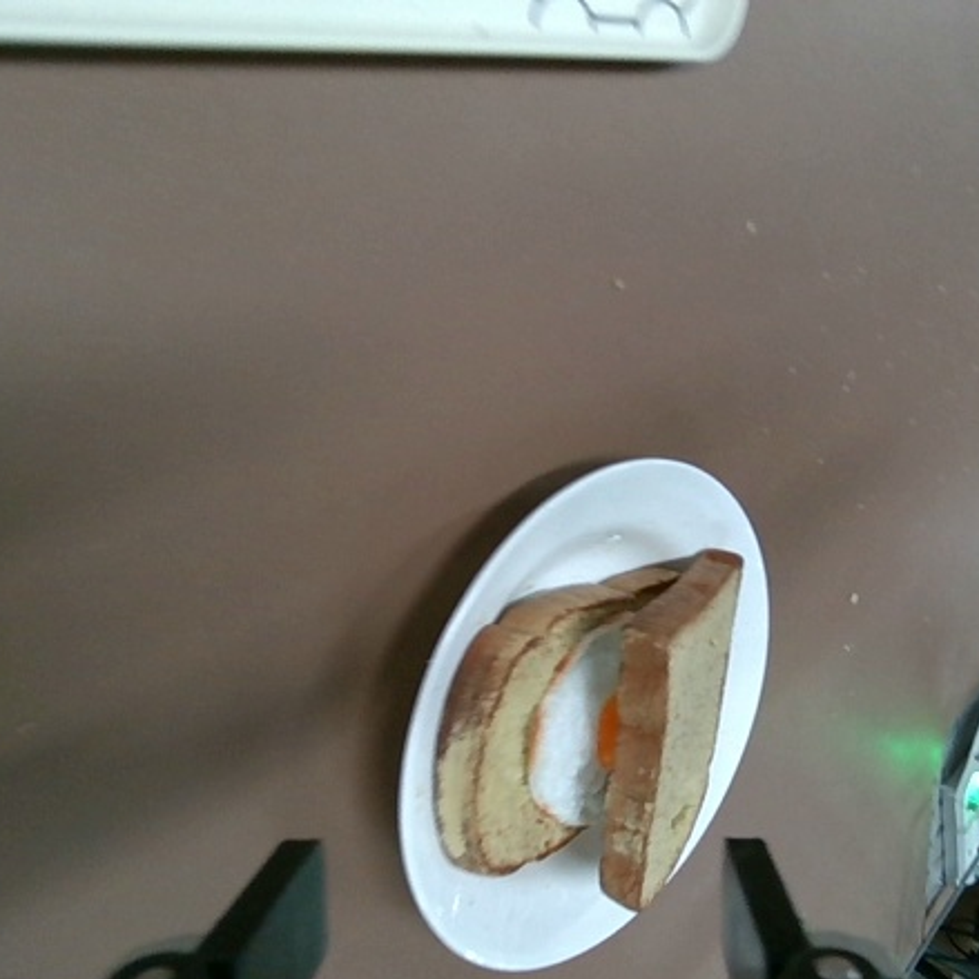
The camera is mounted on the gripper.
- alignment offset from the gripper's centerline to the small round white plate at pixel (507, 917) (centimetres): 2 left, then 11 down
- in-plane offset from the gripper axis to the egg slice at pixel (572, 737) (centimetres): 1 right, then 3 down
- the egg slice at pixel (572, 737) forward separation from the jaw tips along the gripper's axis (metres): 0.18
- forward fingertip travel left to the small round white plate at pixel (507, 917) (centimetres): 18
